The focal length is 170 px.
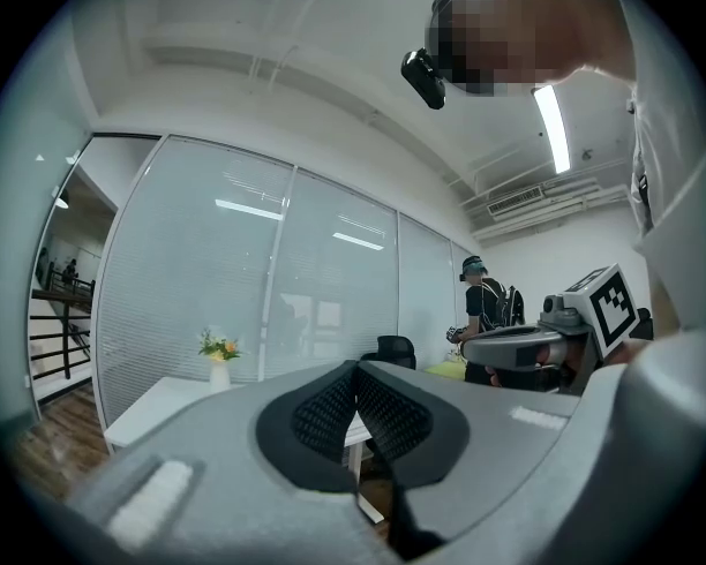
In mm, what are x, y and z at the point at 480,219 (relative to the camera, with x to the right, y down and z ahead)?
(2540, -1244, 2894)

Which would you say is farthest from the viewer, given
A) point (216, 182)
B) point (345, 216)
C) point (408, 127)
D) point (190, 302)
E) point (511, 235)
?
point (511, 235)

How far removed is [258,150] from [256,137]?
0.16 metres

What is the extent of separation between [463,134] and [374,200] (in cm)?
165.2

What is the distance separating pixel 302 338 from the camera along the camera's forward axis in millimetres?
1084

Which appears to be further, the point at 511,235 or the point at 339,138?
the point at 511,235

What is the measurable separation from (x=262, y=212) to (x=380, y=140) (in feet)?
6.13

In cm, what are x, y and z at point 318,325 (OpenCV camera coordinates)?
(-23.1, 29.6, 115.3)

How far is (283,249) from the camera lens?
1.10 metres

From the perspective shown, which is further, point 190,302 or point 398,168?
point 398,168

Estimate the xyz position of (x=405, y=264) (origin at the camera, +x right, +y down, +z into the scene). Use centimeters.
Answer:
(52.2, -17.7, 168.0)

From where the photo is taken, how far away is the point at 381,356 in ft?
3.79

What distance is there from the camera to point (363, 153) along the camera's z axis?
5.440ft

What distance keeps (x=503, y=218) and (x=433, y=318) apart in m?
2.19

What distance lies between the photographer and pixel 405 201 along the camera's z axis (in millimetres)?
1868

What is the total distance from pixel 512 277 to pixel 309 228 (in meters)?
3.44

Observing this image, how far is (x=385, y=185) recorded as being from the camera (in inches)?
68.53

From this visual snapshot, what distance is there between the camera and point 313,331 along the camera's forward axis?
3.692 feet

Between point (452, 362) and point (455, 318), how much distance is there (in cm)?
57.7

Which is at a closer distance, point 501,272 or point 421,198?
point 421,198

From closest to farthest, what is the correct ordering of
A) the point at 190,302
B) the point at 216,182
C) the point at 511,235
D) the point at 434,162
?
the point at 190,302
the point at 216,182
the point at 434,162
the point at 511,235

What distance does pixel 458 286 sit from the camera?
2.20 meters

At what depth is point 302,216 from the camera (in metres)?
1.21
